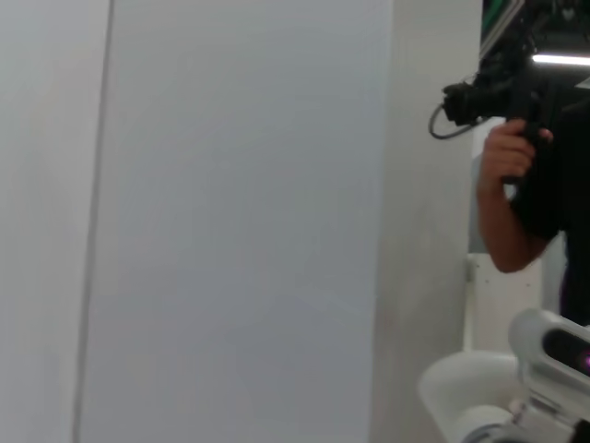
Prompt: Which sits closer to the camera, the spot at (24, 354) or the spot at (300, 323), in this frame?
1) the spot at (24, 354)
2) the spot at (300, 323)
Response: 1

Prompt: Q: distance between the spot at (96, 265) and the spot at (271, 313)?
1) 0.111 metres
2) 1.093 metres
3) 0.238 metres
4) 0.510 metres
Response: 3

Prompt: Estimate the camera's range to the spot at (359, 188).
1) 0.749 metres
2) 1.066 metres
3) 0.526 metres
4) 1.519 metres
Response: 1

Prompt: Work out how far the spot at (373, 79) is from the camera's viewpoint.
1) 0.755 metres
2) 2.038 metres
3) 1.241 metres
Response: 1

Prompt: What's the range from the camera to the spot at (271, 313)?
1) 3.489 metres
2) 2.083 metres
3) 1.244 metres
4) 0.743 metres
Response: 4

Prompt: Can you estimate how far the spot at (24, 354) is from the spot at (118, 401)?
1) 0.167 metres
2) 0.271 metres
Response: 1

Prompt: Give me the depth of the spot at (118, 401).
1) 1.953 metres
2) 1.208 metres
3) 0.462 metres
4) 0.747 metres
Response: 4

